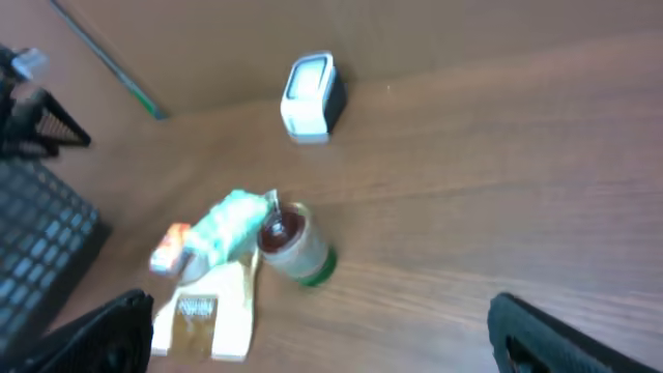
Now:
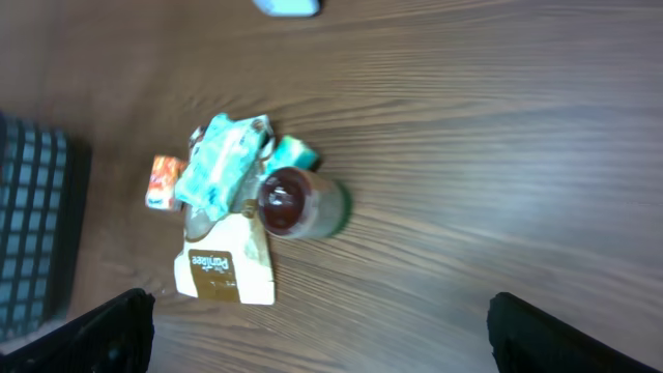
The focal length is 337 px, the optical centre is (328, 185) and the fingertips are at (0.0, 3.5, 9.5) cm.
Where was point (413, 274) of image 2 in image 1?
[397, 316]
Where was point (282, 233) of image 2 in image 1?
[273, 251]
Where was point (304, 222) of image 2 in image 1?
[293, 241]
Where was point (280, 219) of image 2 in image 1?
[274, 240]
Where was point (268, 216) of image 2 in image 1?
[265, 239]
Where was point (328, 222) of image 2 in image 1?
[315, 256]
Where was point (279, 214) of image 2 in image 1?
[274, 237]
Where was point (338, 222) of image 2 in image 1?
[323, 267]
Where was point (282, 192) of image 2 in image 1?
[278, 226]
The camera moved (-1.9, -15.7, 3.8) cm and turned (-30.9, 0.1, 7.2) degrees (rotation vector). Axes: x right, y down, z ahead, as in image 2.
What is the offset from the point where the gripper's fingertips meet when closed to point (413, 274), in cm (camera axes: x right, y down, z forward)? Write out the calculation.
Match in image 1: (397, 316)
Lens distortion: small
Without the rotation = (397, 316) rotated by (30.9, -0.1, -7.2) degrees = (397, 119)
Disparity in y = 119 - 274 = -155 px
Pixels from centre = 119 - 185 = -66 px
Depth = (focal length * move down - pixels from centre * move ahead) / disparity = (337 * (-15.7) - (-66) * 3.8) / (-155) = (-5290.9 - (-250.8)) / (-155) = -5040.1 / (-155) = 32.5 cm
Right of the camera = (x - centre x) * depth / focal length = (413 - 328) * 32.5 / 337 = 8.2 cm
Down from the camera = (y - centre y) * depth / focal length = (274 - 185) * 32.5 / 337 = 8.6 cm
From the fingertips = (right, down, depth) - fingertips = (8.2, 8.6, 32.5) - (0.0, 3.5, 9.5) = (8.2, 5.1, 23.0) cm
Between the fingers? no
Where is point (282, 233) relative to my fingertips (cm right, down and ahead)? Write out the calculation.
Match in image 1: (273, 251)
Lens distortion: small
Without the rotation = (273, 251) rotated by (30.9, -0.1, -7.2) degrees = (267, 71)
Disparity in y = 71 - 233 = -162 px
Pixels from centre = 71 - 185 = -114 px
Depth = (focal length * move down - pixels from centre * move ahead) / disparity = (337 * (-15.7) - (-114) * 3.8) / (-162) = (-5290.9 - (-433.2)) / (-162) = -4857.7 / (-162) = 30.0 cm
Right of the camera = (x - centre x) * depth / focal length = (282 - 328) * 30.0 / 337 = -4.1 cm
Down from the camera = (y - centre y) * depth / focal length = (233 - 185) * 30.0 / 337 = 4.3 cm
From the fingertips = (right, down, depth) - fingertips = (-4.1, 4.3, 30.0) - (0.0, 3.5, 9.5) = (-4.1, 0.8, 20.5) cm
Between the fingers? no
